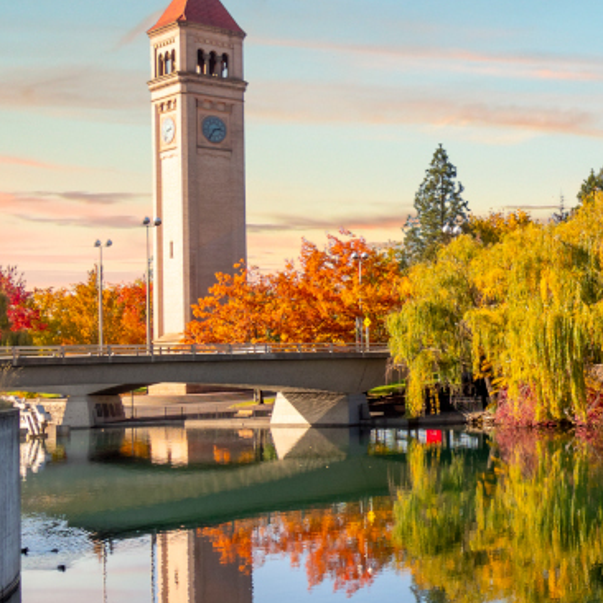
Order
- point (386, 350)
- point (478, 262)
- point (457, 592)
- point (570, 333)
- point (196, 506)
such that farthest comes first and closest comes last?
1. point (386, 350)
2. point (478, 262)
3. point (570, 333)
4. point (196, 506)
5. point (457, 592)

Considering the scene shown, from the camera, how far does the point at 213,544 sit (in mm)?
27600

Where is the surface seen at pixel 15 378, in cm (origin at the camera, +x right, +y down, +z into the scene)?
(-1278, 345, 5111)

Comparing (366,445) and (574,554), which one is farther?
(366,445)

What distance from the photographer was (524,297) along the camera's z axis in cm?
4786

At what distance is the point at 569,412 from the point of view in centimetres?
4819

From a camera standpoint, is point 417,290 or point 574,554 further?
point 417,290

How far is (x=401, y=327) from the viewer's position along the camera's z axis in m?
55.3

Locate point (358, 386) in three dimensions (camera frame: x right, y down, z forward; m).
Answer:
(3.30, 4.88, 63.46)

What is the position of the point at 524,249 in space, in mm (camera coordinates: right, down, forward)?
(10031, -2322, 49018)

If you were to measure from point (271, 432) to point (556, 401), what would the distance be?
70.5 feet

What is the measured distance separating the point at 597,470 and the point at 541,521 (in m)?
9.46

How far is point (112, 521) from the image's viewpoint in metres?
31.5

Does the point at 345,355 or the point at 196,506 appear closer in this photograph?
the point at 196,506

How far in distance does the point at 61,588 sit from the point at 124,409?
52.1m

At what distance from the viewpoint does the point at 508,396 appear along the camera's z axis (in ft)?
169

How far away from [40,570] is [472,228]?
46924 mm

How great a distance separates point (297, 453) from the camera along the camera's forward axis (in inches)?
1975

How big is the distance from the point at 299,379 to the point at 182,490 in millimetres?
23228

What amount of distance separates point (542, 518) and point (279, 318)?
47308 mm

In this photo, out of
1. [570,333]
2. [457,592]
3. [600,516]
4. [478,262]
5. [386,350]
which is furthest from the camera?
[386,350]

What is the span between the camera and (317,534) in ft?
93.7

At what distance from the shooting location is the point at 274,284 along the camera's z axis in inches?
3101
